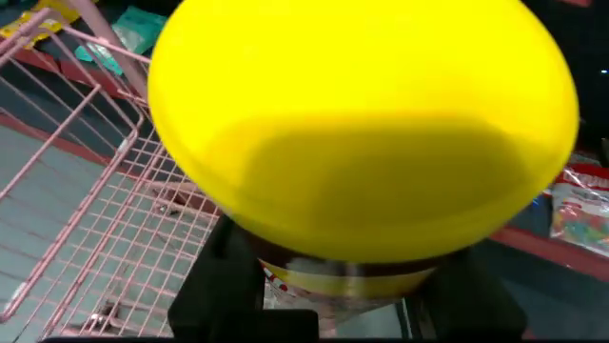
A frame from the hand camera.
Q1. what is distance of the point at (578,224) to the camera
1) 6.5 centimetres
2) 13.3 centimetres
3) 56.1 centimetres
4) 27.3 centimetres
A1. 3)

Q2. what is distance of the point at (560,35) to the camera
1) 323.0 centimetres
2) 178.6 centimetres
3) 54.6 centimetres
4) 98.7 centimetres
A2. 3)

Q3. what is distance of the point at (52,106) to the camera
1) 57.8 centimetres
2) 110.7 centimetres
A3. 2)

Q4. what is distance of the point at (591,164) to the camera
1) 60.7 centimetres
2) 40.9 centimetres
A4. 1)

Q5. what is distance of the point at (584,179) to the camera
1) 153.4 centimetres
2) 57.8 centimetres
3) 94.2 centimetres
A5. 2)

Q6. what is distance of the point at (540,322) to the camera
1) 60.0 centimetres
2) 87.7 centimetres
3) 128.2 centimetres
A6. 2)

